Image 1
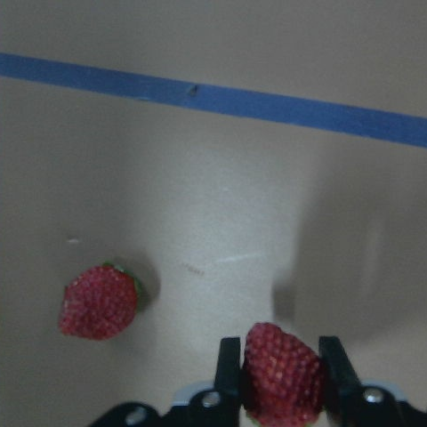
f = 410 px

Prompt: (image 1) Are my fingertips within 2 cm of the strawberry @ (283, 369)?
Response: Nope.

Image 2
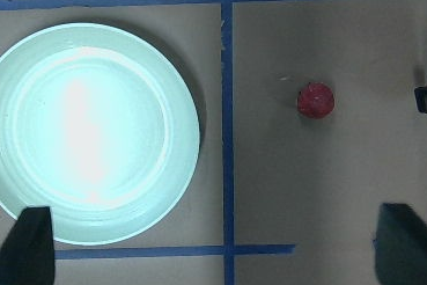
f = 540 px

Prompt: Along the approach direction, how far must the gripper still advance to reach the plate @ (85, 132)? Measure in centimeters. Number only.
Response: 31.6

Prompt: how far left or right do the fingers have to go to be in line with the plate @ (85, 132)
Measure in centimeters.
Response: 9.8 left

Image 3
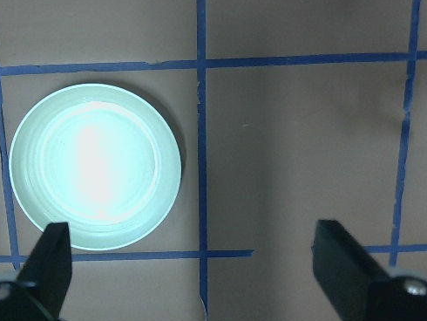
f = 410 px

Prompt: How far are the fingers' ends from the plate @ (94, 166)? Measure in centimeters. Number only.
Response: 33.8

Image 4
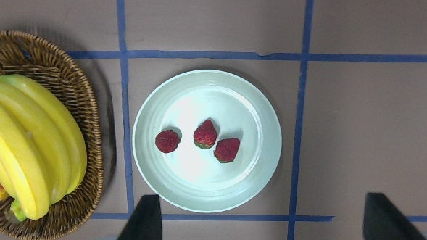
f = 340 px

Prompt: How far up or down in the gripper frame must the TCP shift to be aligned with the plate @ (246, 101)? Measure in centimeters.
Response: 0.5 up

